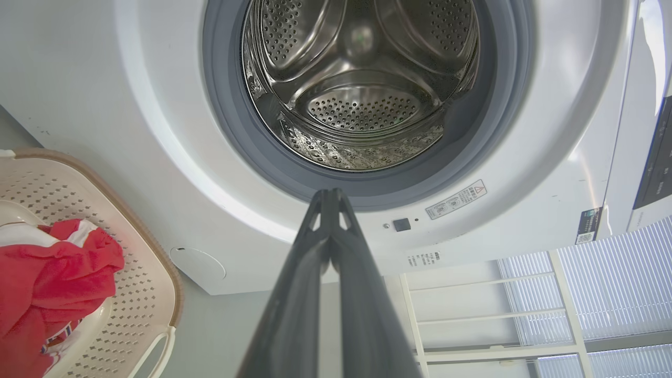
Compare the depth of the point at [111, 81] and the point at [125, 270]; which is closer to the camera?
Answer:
The point at [111, 81] is closer.
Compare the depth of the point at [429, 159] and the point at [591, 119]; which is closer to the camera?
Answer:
The point at [591, 119] is closer.
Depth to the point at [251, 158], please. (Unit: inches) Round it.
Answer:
14 inches.
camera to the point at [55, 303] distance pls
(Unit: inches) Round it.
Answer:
Roughly 11 inches.
